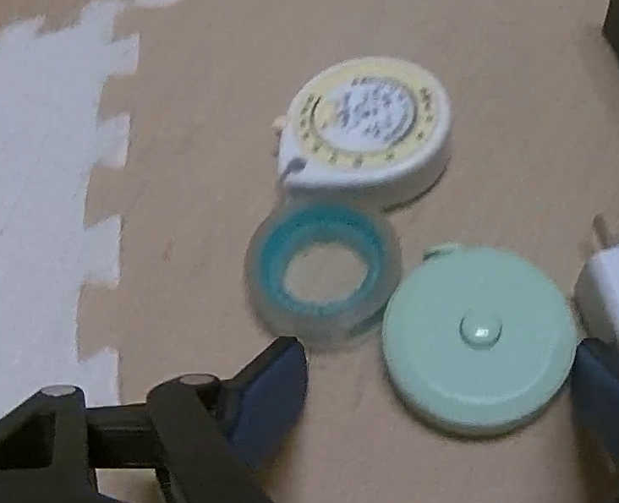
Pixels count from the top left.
Operator: The mint tape measure @ <478, 340> to point <549, 194>, how far in millimetres? No need to be exact.
Robot: 64 millimetres.
Operator: Point <26, 108> to point <591, 319>, how far in millimetres? No need to be exact.
Robot: 225 millimetres.
Operator: Point <478, 145> to point <80, 420>, how far in millimetres? No need to be exact.
Robot: 153 millimetres.
Operator: Point <561, 334> to point <391, 42>, how far in millimetres? No need to be exact.
Robot: 135 millimetres.
Operator: Point <26, 108>: how much farther than point <591, 319> in millimetres? No need to be exact.
Robot: 88 millimetres.
Operator: In this picture, how far from the camera is the mint tape measure @ <478, 340> in millimetres? No need to be exact.
Robot: 148 millimetres.
Operator: From the viewpoint of this shot, is point <478, 145> under 98 millimetres away?
Robot: Nope.
Operator: Check the photo: how much farther is point <549, 194> than point <561, 334> in millimetres? No need to be exact.
Robot: 41 millimetres.
